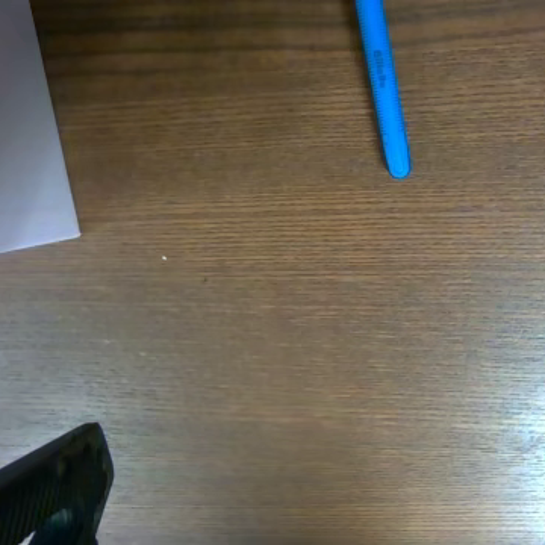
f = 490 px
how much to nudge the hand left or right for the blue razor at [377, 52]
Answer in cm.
Right 1.2 centimeters
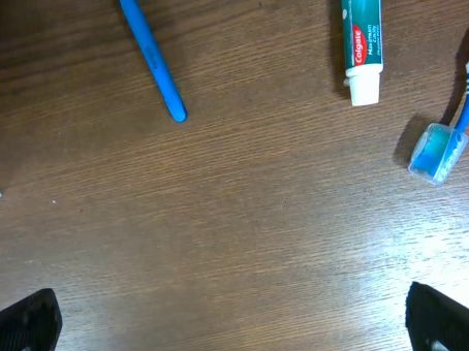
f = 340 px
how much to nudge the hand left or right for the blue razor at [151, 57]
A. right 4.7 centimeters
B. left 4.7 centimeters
B.
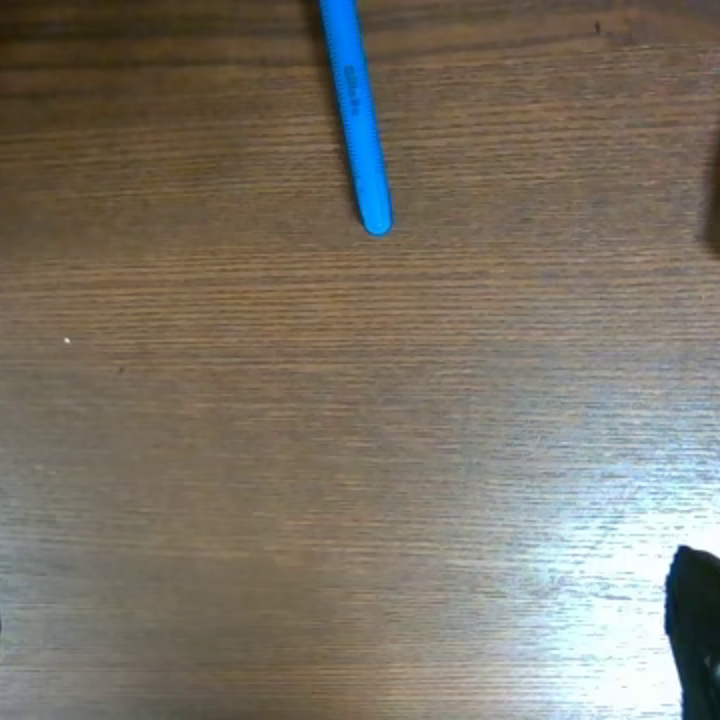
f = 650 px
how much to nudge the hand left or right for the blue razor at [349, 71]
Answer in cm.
Right 1.2 centimeters
